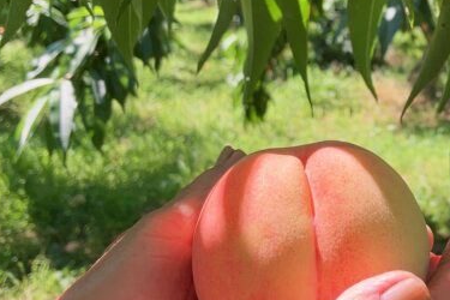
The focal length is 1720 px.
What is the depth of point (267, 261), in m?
0.579
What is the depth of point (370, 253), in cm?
58.7
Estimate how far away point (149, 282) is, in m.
0.667
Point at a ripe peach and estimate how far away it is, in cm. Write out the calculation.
Position in the image: (299, 237)
Opposite edges: (198, 291), (405, 183)
Size in the image = sqrt((405 - 198)**2 + (291 - 183)**2) = 233 px
True size ~ 8.0 cm
Depth = focal length * true size / size in the image = 1720 * 8.0 / 233 = 59.1 cm
